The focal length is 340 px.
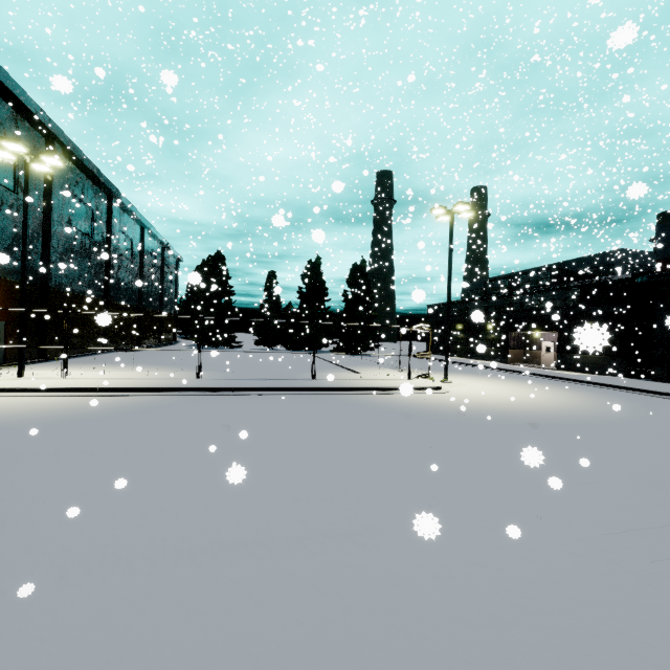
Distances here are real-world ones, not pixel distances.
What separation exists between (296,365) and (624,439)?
1990cm

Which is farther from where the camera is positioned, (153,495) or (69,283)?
(69,283)

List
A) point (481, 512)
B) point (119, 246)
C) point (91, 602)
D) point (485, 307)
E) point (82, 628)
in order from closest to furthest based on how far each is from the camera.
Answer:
point (82, 628) < point (91, 602) < point (481, 512) < point (119, 246) < point (485, 307)

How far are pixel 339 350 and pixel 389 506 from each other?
40.1m

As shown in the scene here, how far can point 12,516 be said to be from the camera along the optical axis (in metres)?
4.57

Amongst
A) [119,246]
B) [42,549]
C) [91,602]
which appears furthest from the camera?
[119,246]

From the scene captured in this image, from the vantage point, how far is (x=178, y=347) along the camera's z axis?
2052 inches

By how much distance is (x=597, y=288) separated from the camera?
27469mm

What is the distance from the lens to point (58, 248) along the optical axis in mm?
24750

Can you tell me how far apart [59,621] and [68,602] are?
0.23 meters

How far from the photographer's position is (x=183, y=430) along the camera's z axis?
8.73 m

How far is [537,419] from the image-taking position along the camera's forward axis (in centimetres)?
1150

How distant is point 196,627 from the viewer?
116 inches

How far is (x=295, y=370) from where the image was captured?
23.0 m

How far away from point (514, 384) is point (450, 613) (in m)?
19.8

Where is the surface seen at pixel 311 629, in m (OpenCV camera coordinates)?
(-0.21, 2.63, 2.99)

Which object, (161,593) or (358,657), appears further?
(161,593)

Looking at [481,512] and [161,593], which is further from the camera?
[481,512]

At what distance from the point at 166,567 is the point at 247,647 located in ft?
4.72

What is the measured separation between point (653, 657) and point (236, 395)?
42.3ft

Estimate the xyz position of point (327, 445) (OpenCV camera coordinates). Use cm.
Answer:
(-19, 263, 799)

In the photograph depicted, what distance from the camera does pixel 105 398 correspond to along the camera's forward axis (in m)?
12.3

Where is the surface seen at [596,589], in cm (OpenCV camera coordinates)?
(280, 273, 359)
